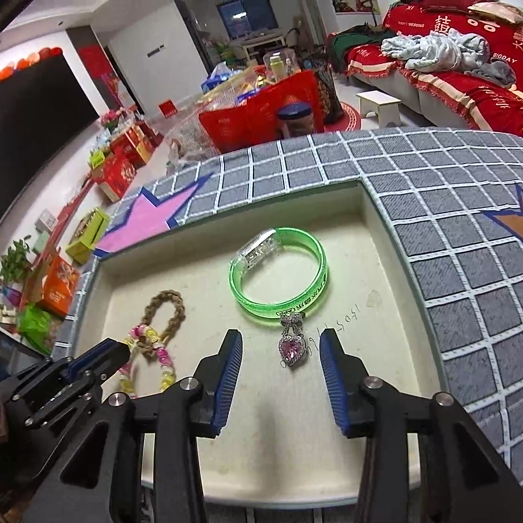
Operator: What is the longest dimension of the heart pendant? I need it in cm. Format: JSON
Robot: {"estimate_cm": 3.3}
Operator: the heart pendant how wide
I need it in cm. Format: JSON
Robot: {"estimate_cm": 1.6}
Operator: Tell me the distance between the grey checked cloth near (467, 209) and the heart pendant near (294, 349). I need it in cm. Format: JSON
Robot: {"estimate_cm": 20.5}
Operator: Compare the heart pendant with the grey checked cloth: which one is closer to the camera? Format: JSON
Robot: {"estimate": "heart pendant"}
